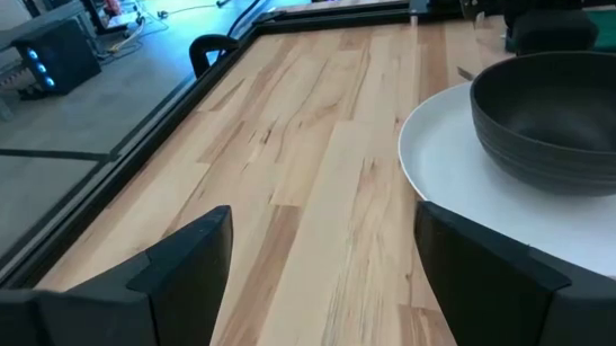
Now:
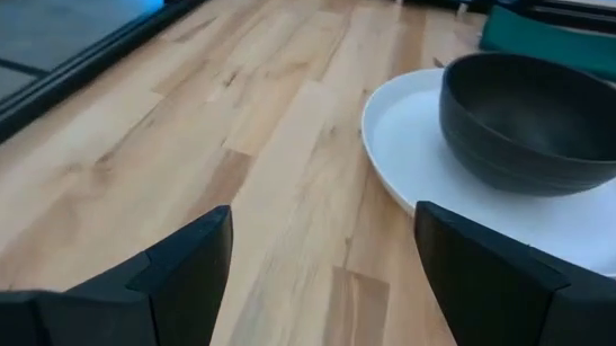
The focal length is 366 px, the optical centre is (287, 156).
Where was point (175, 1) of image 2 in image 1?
[205, 73]
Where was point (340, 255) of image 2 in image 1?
[403, 292]
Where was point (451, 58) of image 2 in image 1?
[479, 67]
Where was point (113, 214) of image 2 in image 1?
hidden
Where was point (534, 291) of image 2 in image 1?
on the gripper
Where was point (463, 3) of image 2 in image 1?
[479, 12]
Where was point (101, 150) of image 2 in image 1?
[163, 226]
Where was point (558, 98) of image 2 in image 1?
[599, 87]
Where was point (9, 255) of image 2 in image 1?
hidden
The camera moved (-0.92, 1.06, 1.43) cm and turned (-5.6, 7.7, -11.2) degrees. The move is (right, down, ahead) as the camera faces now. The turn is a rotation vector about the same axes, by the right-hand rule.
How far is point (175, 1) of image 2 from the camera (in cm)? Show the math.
Same point in image 1: (205, 73)
Lens distortion: small
With the camera's turn undone = (205, 73) rotated by (5.6, -7.7, 11.2) degrees = (171, 10)
Parallax in y = 10 − 1 = 9 px, too small to triangulate
Depth ≈ 56.4 cm
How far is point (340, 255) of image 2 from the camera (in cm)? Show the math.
Same point in image 1: (403, 292)
Lens distortion: small
With the camera's turn undone = (403, 292) rotated by (5.6, -7.7, 11.2) degrees = (325, 264)
Parallax in x = 325 − 340 = -15 px
Pixels from centre = 325 − 287 = 38 px
Depth = (focal length × move right − pixels from centre × move ahead) / parallax = (366 × (-0.92) − 38 × 1.43) / (-15) = (-336.72 − 54.34) / (-15) = -391.06 / (-15) = 26.1 cm
